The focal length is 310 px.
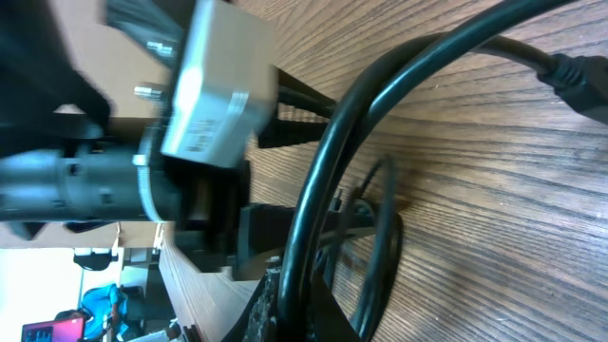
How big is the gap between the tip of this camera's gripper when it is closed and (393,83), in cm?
6.4

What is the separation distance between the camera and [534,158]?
0.138 meters

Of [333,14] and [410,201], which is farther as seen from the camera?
[333,14]

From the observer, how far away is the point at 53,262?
9.788 ft

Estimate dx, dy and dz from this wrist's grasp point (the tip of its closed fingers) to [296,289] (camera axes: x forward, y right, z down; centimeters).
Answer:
(-2.6, -0.1, -0.8)

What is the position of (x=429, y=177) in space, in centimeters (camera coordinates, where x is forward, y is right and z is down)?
(18.2, 7.6, 0.5)

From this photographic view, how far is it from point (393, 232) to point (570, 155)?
9.5 cm

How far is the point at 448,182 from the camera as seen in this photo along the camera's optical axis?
6.74 inches

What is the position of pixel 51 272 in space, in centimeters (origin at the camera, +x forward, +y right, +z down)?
(297.4, -243.2, 100.2)

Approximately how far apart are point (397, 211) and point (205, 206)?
0.119 metres

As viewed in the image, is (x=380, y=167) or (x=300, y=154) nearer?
(x=380, y=167)

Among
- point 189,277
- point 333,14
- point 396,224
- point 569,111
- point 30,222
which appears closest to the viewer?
point 569,111

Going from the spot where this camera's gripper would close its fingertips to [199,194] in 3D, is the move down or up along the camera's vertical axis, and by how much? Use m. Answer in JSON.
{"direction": "up", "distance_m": 0.023}

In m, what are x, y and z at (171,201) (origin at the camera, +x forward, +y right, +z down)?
(0.147, -0.062, 0.015)

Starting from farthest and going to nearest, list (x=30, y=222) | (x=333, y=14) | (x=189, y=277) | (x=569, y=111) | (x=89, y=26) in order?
(x=89, y=26), (x=189, y=277), (x=333, y=14), (x=30, y=222), (x=569, y=111)

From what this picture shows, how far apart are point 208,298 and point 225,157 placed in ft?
1.421

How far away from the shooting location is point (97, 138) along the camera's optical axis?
0.482 feet

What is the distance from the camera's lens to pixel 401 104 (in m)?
0.205

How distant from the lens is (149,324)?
3.001 m

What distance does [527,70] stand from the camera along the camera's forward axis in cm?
14.4

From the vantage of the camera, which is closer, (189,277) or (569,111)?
(569,111)

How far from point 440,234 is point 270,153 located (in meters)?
0.224

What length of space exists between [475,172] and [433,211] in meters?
0.032

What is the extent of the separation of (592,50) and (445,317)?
0.141 m

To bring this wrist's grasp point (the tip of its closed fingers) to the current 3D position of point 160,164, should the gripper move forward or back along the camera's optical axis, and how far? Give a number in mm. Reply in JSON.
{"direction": "forward", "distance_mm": 47}

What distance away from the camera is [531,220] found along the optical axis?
0.137 m

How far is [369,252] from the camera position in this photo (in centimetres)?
21.5
